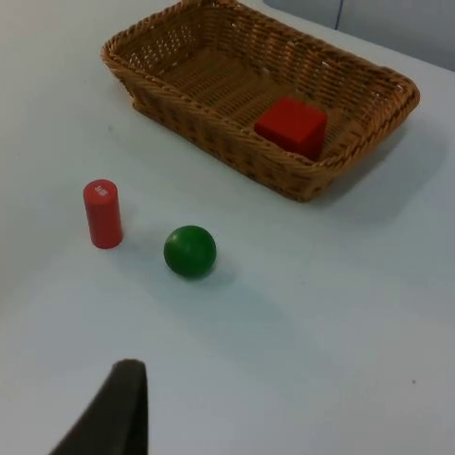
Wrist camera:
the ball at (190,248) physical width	4.2 centimetres.
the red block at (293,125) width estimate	6.1 centimetres.
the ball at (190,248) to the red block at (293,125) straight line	15.6 centimetres.
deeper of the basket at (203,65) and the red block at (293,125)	The basket.
